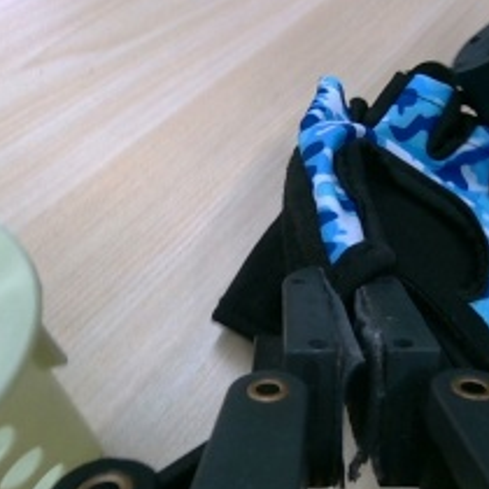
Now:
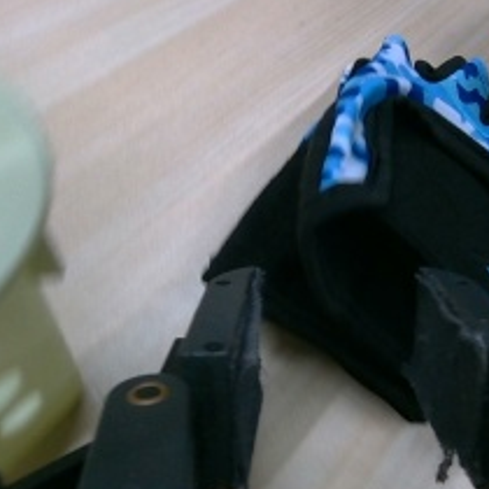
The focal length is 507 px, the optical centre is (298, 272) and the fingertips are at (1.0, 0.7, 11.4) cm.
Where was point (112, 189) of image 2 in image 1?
[118, 269]
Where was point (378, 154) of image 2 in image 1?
[361, 202]
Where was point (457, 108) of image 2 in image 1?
[404, 147]
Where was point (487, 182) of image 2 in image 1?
[445, 217]
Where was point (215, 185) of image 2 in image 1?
[207, 252]
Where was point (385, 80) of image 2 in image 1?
[342, 126]
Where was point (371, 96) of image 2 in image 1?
[337, 145]
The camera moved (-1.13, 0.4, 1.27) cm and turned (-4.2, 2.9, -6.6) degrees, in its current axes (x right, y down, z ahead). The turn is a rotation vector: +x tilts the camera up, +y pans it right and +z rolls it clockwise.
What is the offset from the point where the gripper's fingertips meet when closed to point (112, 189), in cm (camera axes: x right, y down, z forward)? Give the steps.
Same point in image 1: (118, 269)
Lens distortion: small
With the camera's turn undone = (118, 269) rotated by (4.2, -2.9, 6.6) degrees = (91, 209)
Disparity in x = 91 - 112 = -21 px
Pixels from centre = 91 - 298 = -207 px
Depth = (focal length · move right - pixels from centre · move ahead) / disparity = (507 · (-1.13) - (-207) · 1.27) / (-21) = (-572.91 - (-262.89)) / (-21) = -310.02 / (-21) = 14.8 cm
Right of the camera = (x - centre x) · depth / focal length = (112 - 298) · 14.8 / 507 = -5.4 cm
Down from the camera = (y - centre y) · depth / focal length = (189 - 272) · 14.8 / 507 = -2.4 cm
Offset = (right, down, depth) - fingertips = (-5.4, -2.4, 14.8) - (1.0, 0.7, 11.4) = (-6.4, -3.1, 3.4) cm
If I closed now, would that point be between the fingertips? no
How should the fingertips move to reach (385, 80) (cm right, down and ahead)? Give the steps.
Same point in image 1: (342, 126)
Lens distortion: small
With the camera's turn undone = (342, 126) rotated by (4.2, -2.9, 6.6) degrees = (336, 90)
Disparity in x = 336 - 385 = -49 px
Pixels from centre = 336 - 298 = 38 px
Depth = (focal length · move right - pixels from centre · move ahead) / disparity = (507 · (-1.13) - 38 · 1.27) / (-49) = (-572.91 - 48.26) / (-49) = -621.17 / (-49) = 12.7 cm
Right of the camera = (x - centre x) · depth / focal length = (385 - 298) · 12.7 / 507 = 2.2 cm
Down from the camera = (y - centre y) · depth / focal length = (80 - 272) · 12.7 / 507 = -4.8 cm
Offset = (right, down, depth) - fingertips = (2.2, -4.8, 12.7) - (1.0, 0.7, 11.4) = (1.2, -5.5, 1.3) cm
If I closed now, would that point be between the fingertips? no
